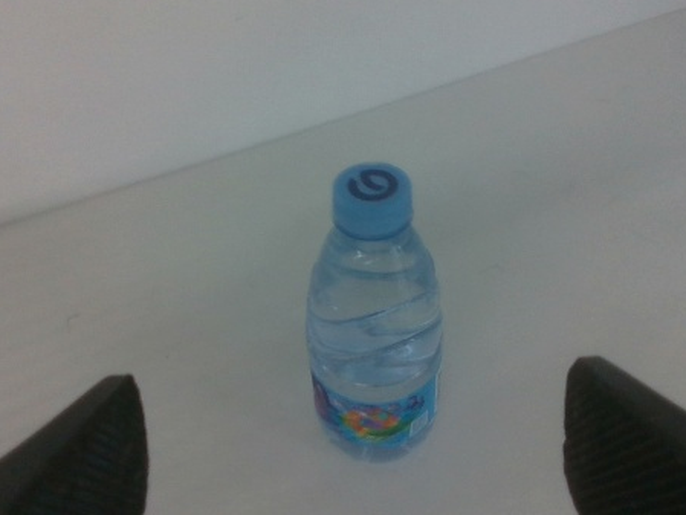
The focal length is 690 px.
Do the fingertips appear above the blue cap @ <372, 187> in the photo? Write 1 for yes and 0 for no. 0.
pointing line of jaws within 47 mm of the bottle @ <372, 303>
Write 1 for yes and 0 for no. 0
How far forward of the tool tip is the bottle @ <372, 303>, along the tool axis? That'd be 0.168 m.
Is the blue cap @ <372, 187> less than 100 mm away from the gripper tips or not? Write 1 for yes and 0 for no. 0
